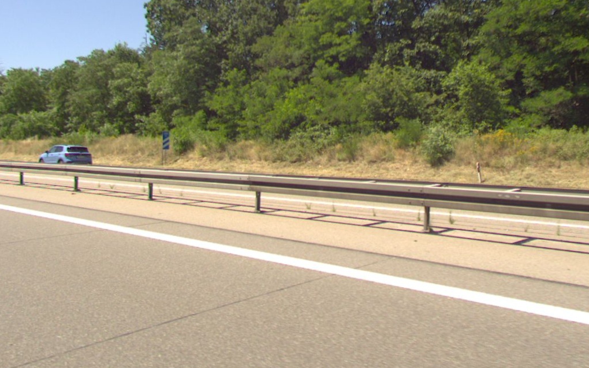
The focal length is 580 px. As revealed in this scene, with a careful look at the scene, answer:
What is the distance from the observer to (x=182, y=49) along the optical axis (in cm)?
6171

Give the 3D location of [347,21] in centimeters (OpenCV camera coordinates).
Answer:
(460, -1369, 4876)

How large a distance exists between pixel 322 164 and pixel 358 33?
16214mm

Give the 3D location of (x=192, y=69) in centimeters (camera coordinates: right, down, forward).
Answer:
(-1072, -1170, 6021)

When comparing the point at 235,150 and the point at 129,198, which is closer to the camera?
the point at 129,198

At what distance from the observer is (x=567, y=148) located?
27770 mm

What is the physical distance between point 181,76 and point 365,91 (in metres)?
29.6

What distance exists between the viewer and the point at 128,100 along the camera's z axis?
7648 cm

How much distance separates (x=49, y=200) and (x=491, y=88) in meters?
25.8

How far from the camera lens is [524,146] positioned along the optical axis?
2947 centimetres

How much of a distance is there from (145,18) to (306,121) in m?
41.8

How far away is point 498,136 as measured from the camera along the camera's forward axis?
30.3 metres

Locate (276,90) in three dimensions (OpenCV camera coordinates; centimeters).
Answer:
(-140, -723, 4551)

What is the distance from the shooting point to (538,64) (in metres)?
38.8

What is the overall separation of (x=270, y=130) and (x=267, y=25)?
19.4 m

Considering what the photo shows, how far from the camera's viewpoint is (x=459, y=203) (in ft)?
27.0

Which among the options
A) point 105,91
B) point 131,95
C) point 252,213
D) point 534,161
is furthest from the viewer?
point 105,91

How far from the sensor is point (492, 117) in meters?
35.5

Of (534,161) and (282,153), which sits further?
(282,153)

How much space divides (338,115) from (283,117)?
208 inches

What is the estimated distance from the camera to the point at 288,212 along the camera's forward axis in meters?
11.8

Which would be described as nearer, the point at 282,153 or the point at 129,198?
the point at 129,198

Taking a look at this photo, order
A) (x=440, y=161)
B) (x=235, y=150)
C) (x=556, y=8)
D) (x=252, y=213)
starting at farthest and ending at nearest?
(x=235, y=150), (x=556, y=8), (x=440, y=161), (x=252, y=213)
